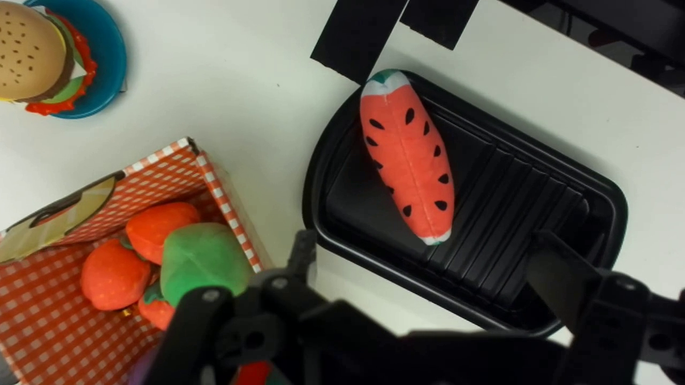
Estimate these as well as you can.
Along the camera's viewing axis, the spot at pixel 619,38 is 13.7 inches out.
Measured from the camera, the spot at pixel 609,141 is 13.0 inches away.
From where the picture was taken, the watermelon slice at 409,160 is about 11.0 inches away.
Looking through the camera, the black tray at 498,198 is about 13.1 inches away.
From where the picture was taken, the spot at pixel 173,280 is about 10.1 inches away.
